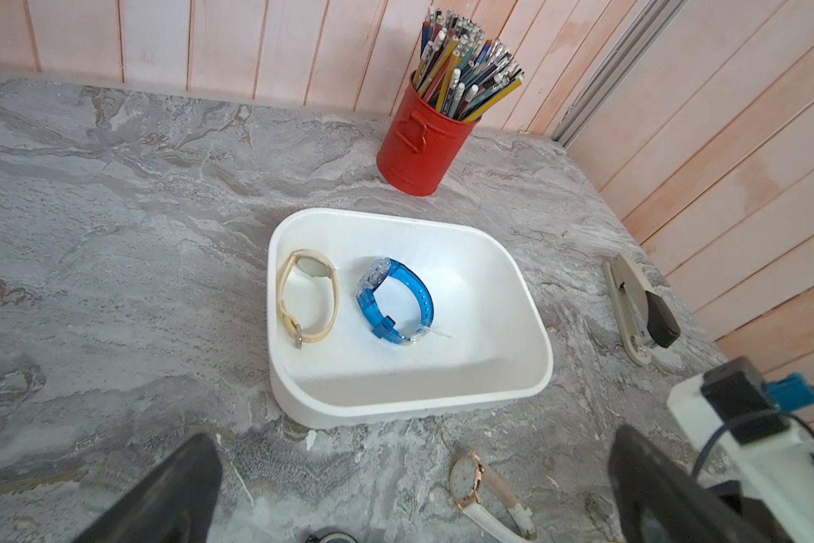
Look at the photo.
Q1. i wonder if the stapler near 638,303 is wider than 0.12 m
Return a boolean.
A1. False

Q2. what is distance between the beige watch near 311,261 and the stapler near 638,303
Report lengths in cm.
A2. 41.8 cm.

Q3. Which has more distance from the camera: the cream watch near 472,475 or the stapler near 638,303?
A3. The stapler.

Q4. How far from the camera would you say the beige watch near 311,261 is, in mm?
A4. 354 mm.

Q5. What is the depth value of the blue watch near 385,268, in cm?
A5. 36.4 cm.

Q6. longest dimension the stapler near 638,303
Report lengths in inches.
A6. 5.0 in.

